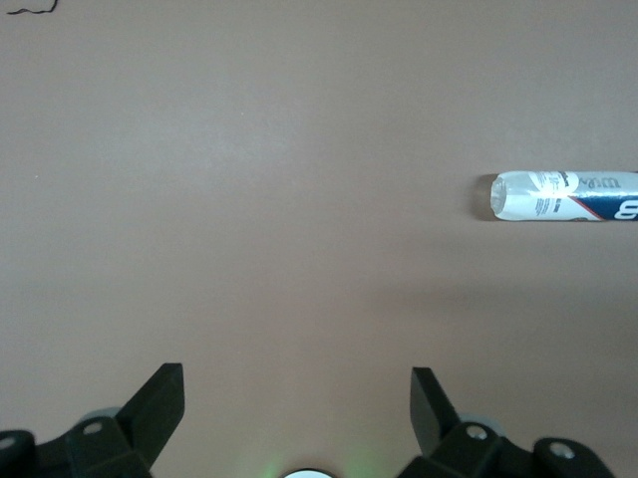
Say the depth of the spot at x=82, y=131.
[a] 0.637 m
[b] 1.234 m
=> [a]
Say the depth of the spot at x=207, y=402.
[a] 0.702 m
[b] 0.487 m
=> [a]
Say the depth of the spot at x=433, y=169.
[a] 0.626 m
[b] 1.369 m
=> [a]
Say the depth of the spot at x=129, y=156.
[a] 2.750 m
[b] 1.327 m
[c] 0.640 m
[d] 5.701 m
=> [c]
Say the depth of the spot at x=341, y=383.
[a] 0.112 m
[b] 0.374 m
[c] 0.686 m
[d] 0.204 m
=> [c]
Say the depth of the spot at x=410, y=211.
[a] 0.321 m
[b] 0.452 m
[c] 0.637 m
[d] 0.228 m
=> [c]
